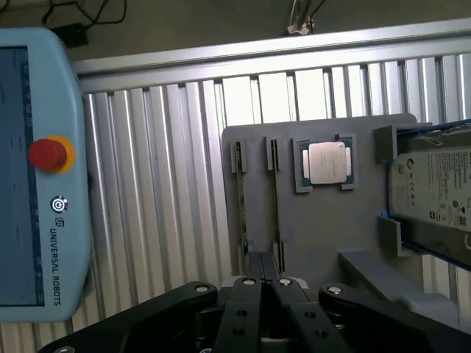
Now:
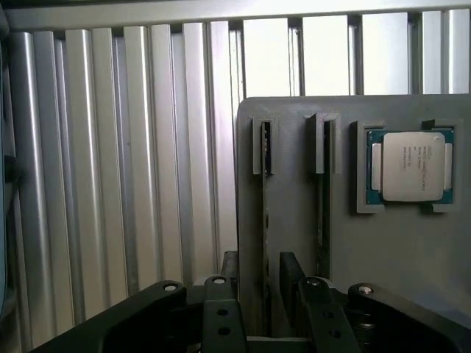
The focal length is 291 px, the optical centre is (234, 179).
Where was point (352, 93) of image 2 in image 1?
[291, 119]
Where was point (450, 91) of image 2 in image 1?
[352, 114]
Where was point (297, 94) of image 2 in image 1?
[259, 120]
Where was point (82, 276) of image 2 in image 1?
[132, 242]
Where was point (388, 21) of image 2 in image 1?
[311, 74]
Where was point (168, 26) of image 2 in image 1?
[176, 85]
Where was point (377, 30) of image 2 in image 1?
[305, 80]
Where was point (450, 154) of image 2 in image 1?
[349, 154]
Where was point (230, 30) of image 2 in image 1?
[215, 84]
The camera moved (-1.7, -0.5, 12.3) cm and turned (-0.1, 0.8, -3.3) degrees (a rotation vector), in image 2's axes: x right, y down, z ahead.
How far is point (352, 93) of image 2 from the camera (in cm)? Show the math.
Match in image 1: (291, 119)
Lens distortion: small
With the camera's turn undone = (291, 119) rotated by (0.1, -0.8, 3.3) degrees = (290, 122)
Shift in x = 290 - 352 = -62 px
Pixels from centre = 290 - 234 = 56 px
Depth = (focal length * move right - pixels from centre * move ahead) / shift = (291 * (-1.7) - 56 * 12.3) / (-62) = (-494.7 - 688.8) / (-62) = -1183.5 / (-62) = 19.1 cm
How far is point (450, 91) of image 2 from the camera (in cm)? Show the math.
Match in image 1: (352, 114)
Lens distortion: small
With the camera's turn undone = (352, 114) rotated by (0.1, -0.8, 3.3) degrees = (351, 121)
Shift in x = 351 - 450 = -99 px
Pixels from centre = 351 - 234 = 117 px
Depth = (focal length * move right - pixels from centre * move ahead) / shift = (291 * (-1.7) - 117 * 12.3) / (-99) = (-494.7 - 1439.1) / (-99) = -1933.8 / (-99) = 19.5 cm
